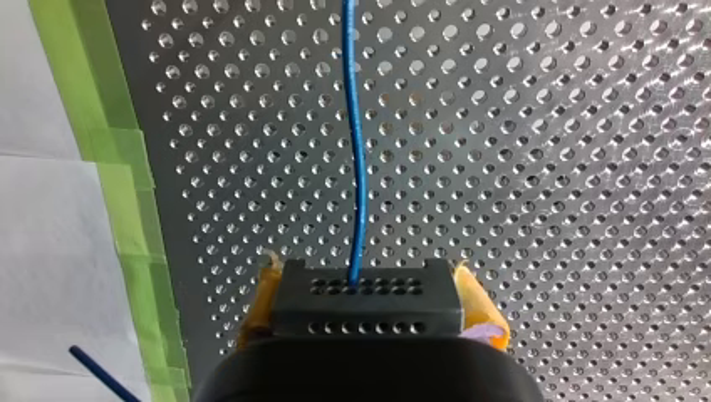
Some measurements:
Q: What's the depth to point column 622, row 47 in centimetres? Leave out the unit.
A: 30.4
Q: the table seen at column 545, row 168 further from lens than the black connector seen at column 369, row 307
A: Yes
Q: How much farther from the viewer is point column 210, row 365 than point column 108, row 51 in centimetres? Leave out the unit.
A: 13.9
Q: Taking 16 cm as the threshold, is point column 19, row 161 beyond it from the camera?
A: Yes
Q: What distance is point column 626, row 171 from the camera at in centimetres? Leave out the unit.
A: 34.2
